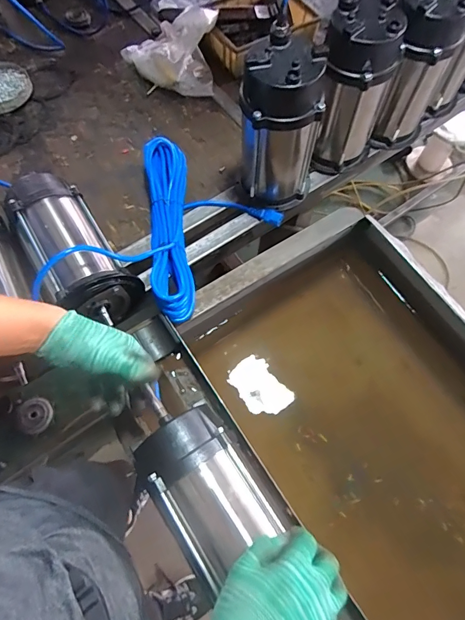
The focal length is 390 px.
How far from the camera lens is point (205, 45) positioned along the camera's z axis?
79.3 cm

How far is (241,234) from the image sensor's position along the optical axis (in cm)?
72.7

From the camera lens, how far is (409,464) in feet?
2.429

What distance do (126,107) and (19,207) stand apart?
1.255ft

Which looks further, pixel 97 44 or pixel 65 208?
pixel 97 44

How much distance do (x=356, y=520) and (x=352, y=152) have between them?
686 mm

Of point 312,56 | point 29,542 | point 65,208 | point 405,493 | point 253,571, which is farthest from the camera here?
point 405,493

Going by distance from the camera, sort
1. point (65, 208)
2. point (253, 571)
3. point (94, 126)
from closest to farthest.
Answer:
point (253, 571), point (65, 208), point (94, 126)

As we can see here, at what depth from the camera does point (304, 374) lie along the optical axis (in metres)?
0.833

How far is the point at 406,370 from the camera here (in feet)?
2.647

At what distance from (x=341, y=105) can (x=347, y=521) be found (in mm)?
734

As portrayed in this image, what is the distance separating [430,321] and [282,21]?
0.611 m

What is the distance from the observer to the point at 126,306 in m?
0.614

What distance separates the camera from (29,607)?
0.281m

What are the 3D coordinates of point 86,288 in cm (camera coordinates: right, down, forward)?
(-19.9, -2.9, 52.9)

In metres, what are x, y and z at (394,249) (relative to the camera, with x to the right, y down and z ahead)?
(0.305, -0.113, 0.732)

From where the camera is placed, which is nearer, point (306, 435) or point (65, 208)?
point (65, 208)

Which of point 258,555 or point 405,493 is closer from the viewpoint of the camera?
point 258,555

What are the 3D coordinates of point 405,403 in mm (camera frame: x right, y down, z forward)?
(349, 188, 783)

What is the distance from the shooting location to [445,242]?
1.599 metres

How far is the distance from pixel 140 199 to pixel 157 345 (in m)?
0.304

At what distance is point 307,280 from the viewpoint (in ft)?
2.800

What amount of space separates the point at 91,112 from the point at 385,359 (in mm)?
816
